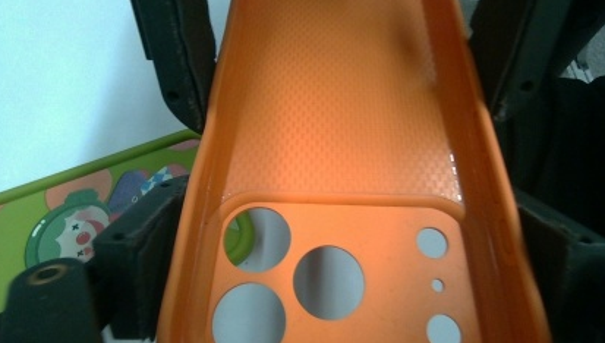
farther one between the orange phone case at (336, 126) and the surface at (22, 28): The surface at (22, 28).
the surface at (507, 63) distance from lens: 7.9 cm.
the surface at (510, 9) depth: 7.7 cm.
distance between the orange phone case at (336, 126) and the surface at (510, 9): 5.1 cm.
the surface at (185, 282) camera distance: 6.8 cm.
camera-to-surface at (138, 159) distance: 16.2 cm.
nearest pick (the surface at (400, 38), the surface at (317, 286)): The surface at (400, 38).
